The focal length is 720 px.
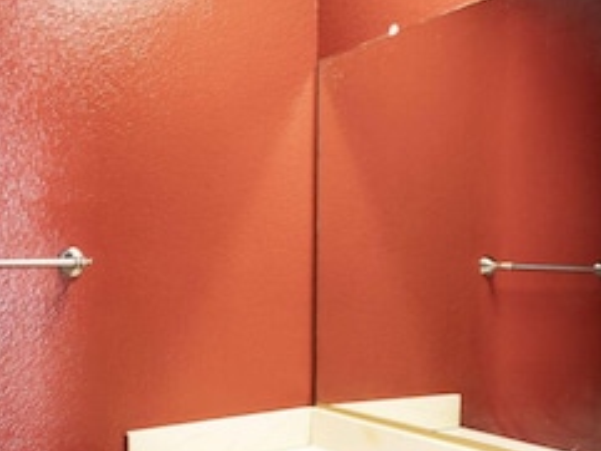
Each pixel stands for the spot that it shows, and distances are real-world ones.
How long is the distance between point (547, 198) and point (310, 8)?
81cm

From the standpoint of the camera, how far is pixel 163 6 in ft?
5.44

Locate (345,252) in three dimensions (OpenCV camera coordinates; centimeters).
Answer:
(11, 8, 187)

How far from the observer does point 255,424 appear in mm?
1737

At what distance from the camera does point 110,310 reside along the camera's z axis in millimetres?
1526

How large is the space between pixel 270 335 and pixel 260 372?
0.10 meters

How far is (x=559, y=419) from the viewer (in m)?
1.43

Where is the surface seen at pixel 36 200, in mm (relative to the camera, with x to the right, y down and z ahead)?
(-549, -50, 1437)

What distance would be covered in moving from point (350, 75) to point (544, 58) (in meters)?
0.49

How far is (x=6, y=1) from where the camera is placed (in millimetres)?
1426

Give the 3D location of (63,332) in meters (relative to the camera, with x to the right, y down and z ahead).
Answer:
(-0.50, 0.23, 1.46)

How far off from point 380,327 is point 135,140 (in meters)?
0.74

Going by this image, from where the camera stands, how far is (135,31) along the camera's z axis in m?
1.61

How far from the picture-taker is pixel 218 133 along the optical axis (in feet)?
5.69

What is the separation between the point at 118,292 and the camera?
1538 mm

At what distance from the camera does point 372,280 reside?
1820 millimetres

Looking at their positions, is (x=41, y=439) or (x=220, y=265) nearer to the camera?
(x=41, y=439)

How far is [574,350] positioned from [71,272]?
3.32ft

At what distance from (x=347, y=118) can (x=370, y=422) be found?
2.46 ft

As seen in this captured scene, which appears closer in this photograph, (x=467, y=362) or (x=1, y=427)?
(x=1, y=427)
